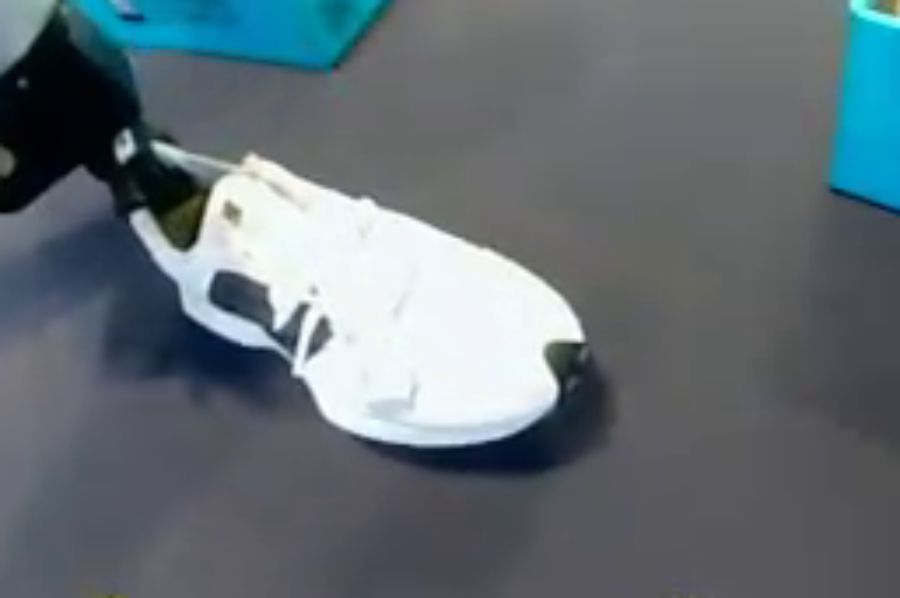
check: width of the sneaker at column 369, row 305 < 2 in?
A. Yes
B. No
B.
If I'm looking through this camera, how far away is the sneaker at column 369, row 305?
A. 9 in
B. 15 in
B.
